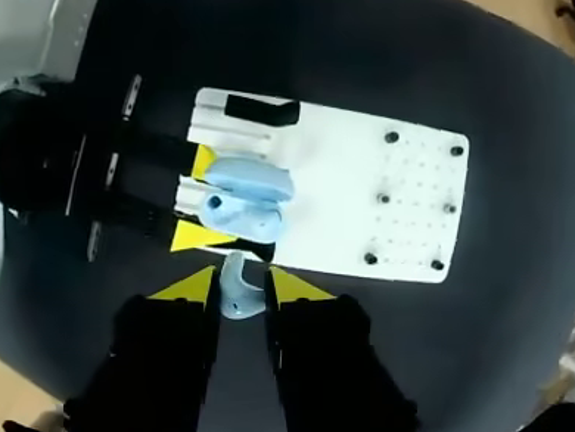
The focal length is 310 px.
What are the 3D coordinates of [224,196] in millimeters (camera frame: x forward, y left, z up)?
(170, 34, 10)

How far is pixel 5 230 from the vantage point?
29.5 cm

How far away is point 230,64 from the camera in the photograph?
28.7 centimetres

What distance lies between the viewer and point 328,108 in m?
0.292

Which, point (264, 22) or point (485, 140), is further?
point (485, 140)

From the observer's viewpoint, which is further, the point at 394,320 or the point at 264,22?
the point at 394,320

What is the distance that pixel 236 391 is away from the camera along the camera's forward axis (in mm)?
329

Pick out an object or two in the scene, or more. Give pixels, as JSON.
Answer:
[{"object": "earbud", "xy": [238, 289]}]

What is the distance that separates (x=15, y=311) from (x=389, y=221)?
50.6cm

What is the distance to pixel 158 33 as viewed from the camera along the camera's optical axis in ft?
0.917

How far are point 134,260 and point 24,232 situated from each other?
0.563 feet

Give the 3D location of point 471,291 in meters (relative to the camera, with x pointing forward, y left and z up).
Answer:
(0.326, -0.222, -0.100)

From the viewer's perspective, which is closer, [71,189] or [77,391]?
[71,189]

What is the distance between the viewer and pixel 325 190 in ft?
0.983

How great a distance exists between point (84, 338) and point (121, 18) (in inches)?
15.79

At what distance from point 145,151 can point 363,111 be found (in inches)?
8.53

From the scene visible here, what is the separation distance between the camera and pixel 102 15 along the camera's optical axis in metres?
0.272

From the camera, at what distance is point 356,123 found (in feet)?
0.965
